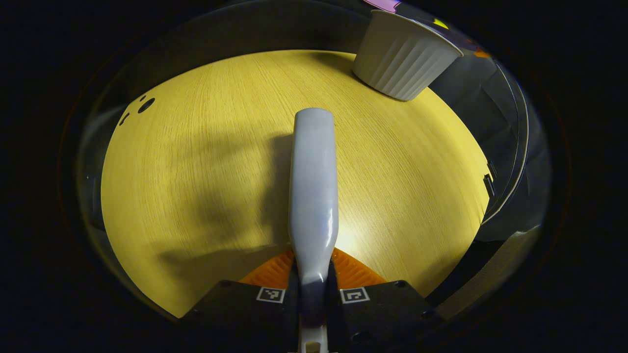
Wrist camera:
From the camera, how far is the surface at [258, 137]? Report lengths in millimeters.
153 millimeters

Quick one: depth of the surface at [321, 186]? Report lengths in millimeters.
93 millimeters

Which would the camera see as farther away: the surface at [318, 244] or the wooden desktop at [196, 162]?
the wooden desktop at [196, 162]

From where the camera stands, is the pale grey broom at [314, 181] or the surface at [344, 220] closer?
the pale grey broom at [314, 181]

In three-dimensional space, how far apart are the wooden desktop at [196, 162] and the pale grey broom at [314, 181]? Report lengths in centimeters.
13.2 centimeters

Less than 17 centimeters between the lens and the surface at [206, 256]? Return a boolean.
true

